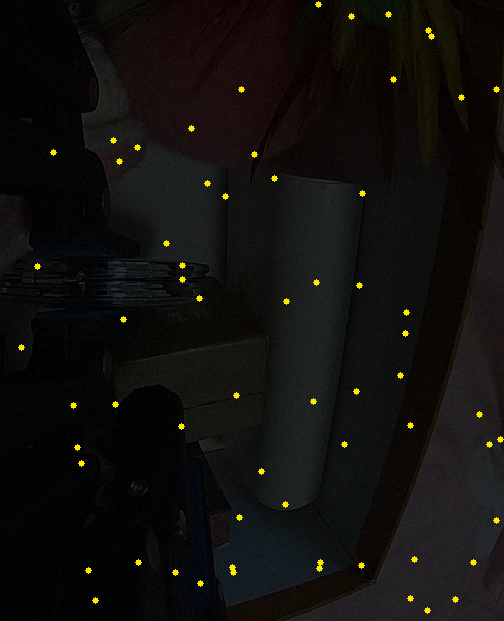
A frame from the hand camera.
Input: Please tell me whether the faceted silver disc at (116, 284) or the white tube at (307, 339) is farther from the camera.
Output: When the faceted silver disc at (116, 284) and the white tube at (307, 339) are compared by camera distance, the farther is the white tube.
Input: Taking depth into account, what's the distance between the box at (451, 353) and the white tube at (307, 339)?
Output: As the crow flies, the box at (451, 353) to the white tube at (307, 339) is 6.2 centimetres.
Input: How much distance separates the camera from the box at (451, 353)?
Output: The distance from the camera to the box at (451, 353) is 14.3 centimetres.
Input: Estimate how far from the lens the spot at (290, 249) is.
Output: The spot at (290, 249) has a depth from the camera of 17.7 centimetres.
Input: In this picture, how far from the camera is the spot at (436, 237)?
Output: The depth of the spot at (436, 237) is 14.0 centimetres.
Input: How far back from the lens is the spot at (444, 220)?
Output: From where the picture was taken, the spot at (444, 220) is about 13.5 centimetres away.
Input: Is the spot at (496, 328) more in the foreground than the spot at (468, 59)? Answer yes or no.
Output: No.
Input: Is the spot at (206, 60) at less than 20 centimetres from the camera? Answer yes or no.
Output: Yes.
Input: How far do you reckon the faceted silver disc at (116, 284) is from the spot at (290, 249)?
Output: The distance of the faceted silver disc at (116, 284) from the spot at (290, 249) is about 7.0 centimetres.
